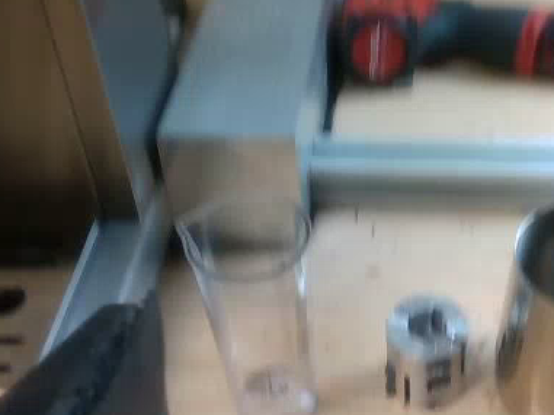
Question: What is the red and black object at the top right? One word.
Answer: tool

Question: How far off is the point at (x=329, y=236) from whoever took this picture?
Answer: 53.6 centimeters

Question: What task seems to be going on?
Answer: reaching for a clear container

Question: Checking: how far is the steel mug at pixel (x=538, y=345) from my camera right now?
Answer: 38.1 centimeters

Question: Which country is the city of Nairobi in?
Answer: Kenya

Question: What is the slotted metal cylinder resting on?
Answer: a light wooden surface

Question: Along the viewing direction, how far away is the desk at pixel (x=458, y=243)?
Answer: 52.0 centimeters

